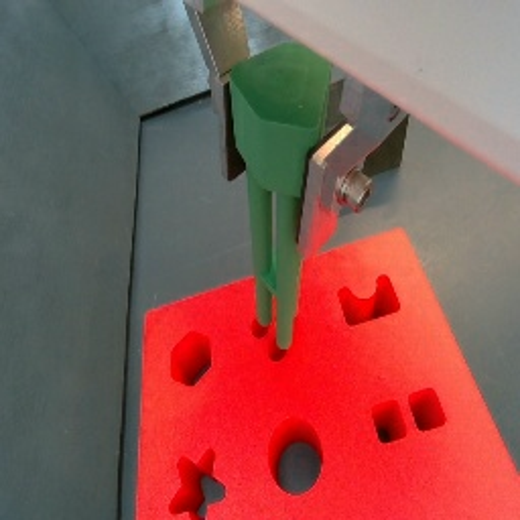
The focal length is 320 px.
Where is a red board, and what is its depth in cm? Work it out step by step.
Pixel: (374, 376)
Edges: (143, 374), (470, 374)
Apparent size = 470 − 143 = 327 px
Physical size ≈ 23.4 cm
Distance = focal length × physical size ÷ apparent size = 320 × 23.4 ÷ 327 = 22.9 cm
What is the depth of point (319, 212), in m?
0.129
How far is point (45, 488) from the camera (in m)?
0.228
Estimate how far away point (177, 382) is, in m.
0.251
